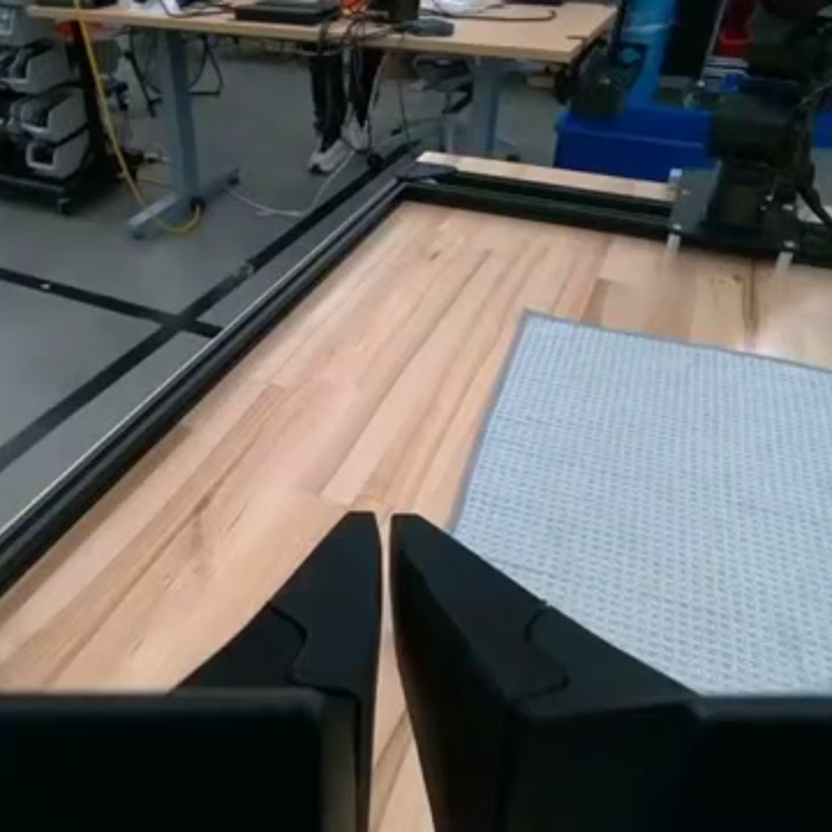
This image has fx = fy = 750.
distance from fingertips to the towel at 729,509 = 449 millimeters.
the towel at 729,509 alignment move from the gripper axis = Right 253 millimeters; down 160 millimeters.
